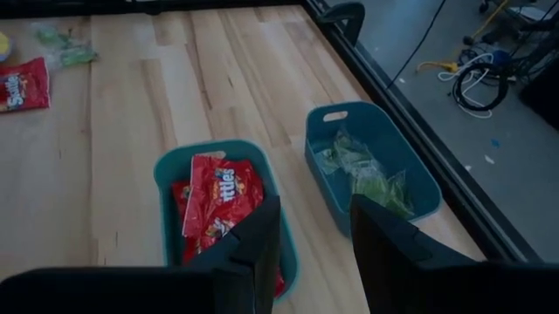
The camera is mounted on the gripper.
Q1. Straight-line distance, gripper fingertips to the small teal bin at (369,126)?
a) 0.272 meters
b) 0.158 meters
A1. a)

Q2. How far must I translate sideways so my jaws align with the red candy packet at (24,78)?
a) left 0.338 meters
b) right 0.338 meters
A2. a)

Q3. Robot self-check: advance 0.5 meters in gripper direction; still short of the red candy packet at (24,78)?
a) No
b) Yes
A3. a)

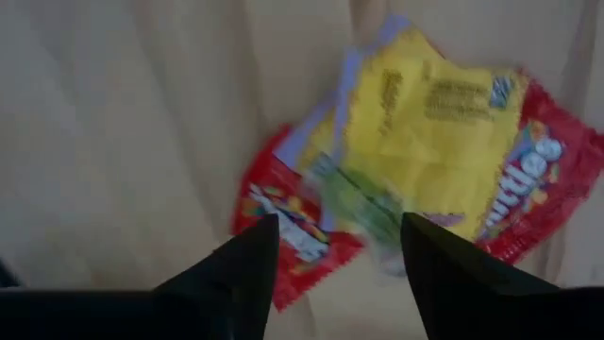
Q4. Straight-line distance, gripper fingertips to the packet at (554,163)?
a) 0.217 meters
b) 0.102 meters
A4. b)

